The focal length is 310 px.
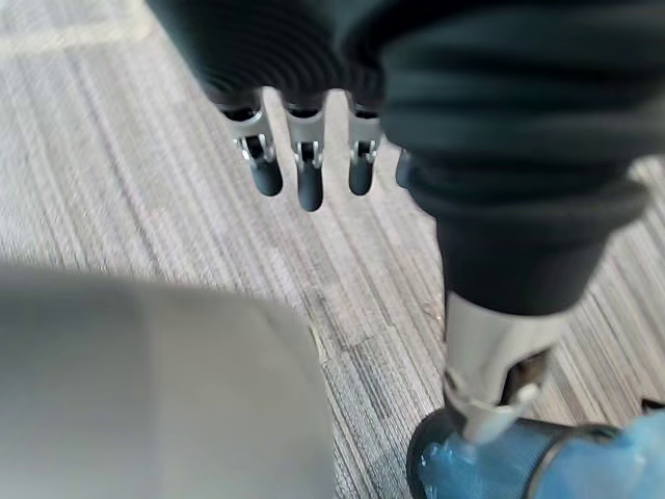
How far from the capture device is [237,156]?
52.8cm

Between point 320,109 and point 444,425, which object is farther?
point 444,425

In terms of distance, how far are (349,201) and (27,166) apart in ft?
1.550

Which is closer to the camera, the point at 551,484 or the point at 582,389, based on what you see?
the point at 551,484

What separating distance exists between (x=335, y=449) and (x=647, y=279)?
2.929 feet

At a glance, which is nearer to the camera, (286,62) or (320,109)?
(286,62)

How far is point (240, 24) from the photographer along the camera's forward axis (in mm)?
60

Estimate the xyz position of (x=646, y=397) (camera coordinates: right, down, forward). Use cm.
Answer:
(68.0, 31.1, 69.7)

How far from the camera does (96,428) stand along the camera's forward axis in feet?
0.568

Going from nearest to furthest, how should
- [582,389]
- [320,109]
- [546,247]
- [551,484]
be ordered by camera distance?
1. [546,247]
2. [320,109]
3. [551,484]
4. [582,389]

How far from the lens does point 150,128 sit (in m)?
0.491

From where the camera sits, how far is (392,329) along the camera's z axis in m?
0.540

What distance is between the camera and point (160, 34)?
1.768 ft

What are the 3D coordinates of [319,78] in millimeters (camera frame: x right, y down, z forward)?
(-5, -40, 70)

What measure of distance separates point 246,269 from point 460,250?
464 mm

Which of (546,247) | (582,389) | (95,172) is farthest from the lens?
(582,389)

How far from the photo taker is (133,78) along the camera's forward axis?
502 millimetres

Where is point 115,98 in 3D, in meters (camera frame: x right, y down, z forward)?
(-0.355, -0.250, 0.485)

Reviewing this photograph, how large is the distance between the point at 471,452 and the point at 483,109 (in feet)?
1.472

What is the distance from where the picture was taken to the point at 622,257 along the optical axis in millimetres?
792

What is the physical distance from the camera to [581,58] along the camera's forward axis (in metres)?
0.040

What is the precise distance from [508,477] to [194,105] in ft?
2.191
